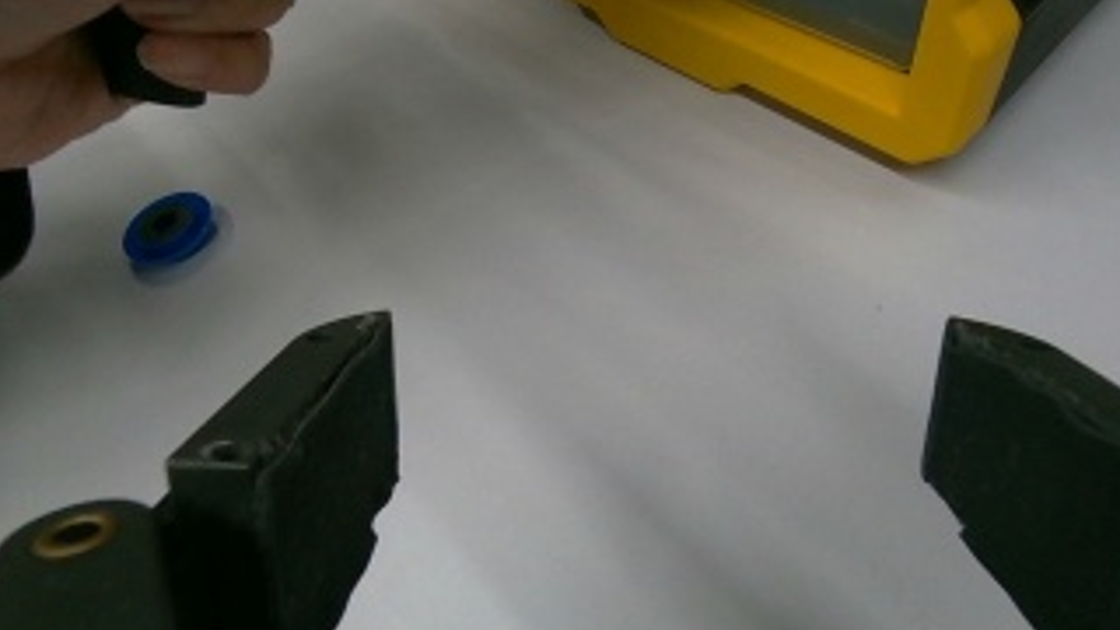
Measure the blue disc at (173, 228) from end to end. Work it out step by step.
Actual span ≈ 2.9 cm
Opposite edges: (128, 251), (213, 209)
Span in pixels = √((213 − 128)² + (251 − 209)²) = 95 px
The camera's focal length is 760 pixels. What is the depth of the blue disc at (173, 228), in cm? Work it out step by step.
Depth = focal length × actual span / span in pixels = 760 × 2.9 / 95 = 23.2 cm
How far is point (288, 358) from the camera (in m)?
0.08
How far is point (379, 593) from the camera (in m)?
0.17
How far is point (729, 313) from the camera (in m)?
0.20
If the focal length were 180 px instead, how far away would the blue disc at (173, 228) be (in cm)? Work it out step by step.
Depth = focal length × actual span / span in pixels = 180 × 2.9 / 95 = 5.5 cm
